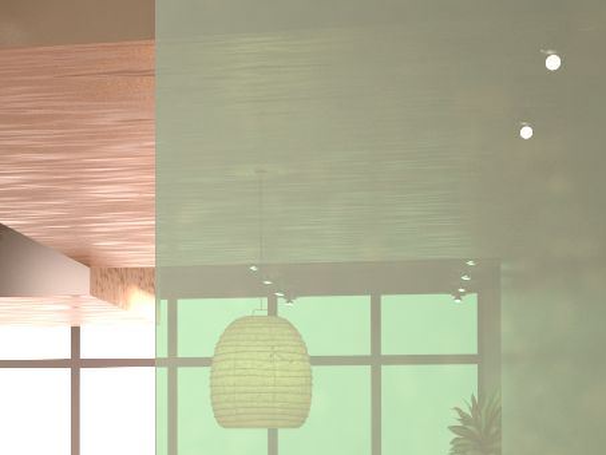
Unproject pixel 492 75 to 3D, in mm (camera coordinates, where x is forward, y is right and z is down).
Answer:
(2048, 311, -245)

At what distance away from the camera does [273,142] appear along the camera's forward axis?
6.77 ft

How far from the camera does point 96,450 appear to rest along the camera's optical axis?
11.8 m

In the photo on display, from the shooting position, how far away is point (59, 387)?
468 inches

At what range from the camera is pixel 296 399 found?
1.99m

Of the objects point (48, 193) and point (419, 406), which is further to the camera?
point (48, 193)

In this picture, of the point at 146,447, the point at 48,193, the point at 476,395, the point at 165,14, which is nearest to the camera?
the point at 476,395

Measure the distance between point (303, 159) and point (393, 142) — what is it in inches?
6.1

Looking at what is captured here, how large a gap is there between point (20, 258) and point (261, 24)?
5.78 m

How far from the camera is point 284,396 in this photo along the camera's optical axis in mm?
1989

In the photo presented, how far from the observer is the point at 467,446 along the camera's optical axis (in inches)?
76.7

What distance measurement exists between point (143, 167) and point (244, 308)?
2786 mm

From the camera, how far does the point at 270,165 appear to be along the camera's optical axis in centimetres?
206

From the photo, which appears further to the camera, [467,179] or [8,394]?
[8,394]

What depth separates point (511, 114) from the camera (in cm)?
203

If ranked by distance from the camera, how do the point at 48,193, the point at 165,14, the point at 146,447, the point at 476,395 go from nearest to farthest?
the point at 476,395
the point at 165,14
the point at 48,193
the point at 146,447

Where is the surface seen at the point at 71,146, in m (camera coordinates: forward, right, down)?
(4.36, -0.85, -0.30)

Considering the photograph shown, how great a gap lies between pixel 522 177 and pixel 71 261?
230 inches

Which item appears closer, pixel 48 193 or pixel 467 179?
pixel 467 179

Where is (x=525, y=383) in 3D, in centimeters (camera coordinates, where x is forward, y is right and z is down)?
(196, 36, 26)

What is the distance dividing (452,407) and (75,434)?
10.3m

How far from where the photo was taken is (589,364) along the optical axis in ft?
6.41

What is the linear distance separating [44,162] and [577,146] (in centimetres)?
297
